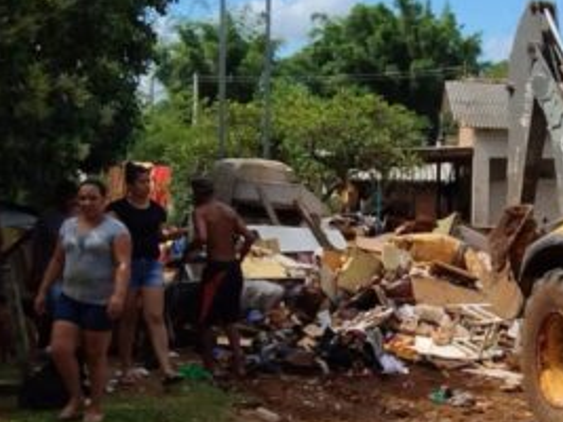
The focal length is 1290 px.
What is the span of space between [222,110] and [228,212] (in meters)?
28.7

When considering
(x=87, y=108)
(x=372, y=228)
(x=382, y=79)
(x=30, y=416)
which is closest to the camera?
(x=30, y=416)

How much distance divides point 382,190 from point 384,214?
254 cm

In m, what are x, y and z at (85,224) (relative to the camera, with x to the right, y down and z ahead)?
(-1.22, 0.09, 8.32)

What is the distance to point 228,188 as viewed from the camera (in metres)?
22.6

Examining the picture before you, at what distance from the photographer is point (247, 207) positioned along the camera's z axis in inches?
893

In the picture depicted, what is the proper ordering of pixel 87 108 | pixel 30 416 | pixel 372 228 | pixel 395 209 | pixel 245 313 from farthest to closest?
pixel 395 209
pixel 372 228
pixel 245 313
pixel 87 108
pixel 30 416

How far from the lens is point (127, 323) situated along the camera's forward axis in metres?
10.2

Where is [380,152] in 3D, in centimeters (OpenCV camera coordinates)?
(288, -169, 3740)

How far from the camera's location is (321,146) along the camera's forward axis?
1496 inches

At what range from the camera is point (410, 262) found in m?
16.8

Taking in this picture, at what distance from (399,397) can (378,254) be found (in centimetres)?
688

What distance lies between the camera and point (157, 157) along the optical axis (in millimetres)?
44913

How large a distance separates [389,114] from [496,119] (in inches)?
145

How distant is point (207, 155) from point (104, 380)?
111 ft

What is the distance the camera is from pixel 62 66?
12.3 metres

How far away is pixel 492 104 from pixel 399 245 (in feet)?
70.7

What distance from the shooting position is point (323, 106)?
39400 millimetres

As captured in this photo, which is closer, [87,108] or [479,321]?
[87,108]

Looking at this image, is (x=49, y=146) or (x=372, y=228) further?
(x=372, y=228)

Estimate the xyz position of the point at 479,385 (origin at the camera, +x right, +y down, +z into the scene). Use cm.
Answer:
(166, 147, 1076)

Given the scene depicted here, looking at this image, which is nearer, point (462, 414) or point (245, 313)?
point (462, 414)

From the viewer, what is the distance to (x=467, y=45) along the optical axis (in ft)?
171
